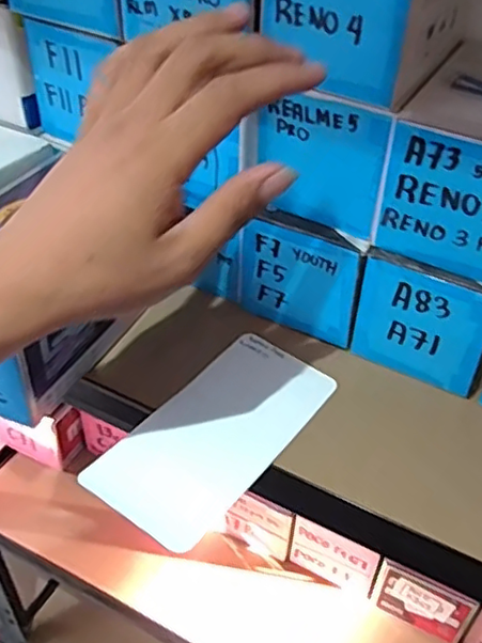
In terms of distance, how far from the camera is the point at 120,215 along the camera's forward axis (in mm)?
273

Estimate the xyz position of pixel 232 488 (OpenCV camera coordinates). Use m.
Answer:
(-0.004, 0.101, 0.397)

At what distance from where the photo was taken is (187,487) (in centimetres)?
39.5

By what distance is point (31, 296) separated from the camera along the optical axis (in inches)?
11.24

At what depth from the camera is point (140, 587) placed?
0.711m

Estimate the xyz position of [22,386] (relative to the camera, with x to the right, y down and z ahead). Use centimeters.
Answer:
(-13.2, 3.9, 41.2)

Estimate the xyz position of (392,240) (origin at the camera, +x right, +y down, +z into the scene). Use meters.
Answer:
(0.103, -0.055, 0.420)

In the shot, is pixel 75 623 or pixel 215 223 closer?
pixel 215 223

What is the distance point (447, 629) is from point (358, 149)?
1.683 ft

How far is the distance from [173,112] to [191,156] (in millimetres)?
21

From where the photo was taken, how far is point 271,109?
41.5cm

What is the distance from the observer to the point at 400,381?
474 mm

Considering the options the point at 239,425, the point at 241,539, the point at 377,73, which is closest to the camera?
the point at 377,73

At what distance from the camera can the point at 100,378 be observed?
1.528ft

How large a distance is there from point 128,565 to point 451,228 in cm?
53.7

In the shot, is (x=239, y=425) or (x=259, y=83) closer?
(x=259, y=83)

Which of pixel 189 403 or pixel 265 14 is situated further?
pixel 189 403

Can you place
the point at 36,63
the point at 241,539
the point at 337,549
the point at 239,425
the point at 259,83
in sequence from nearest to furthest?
the point at 259,83
the point at 239,425
the point at 36,63
the point at 337,549
the point at 241,539

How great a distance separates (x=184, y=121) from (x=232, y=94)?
0.024 m

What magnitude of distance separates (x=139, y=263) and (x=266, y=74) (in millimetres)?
100

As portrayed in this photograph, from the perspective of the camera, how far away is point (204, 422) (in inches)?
17.07

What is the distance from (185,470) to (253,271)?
0.533 feet

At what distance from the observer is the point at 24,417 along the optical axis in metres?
0.426
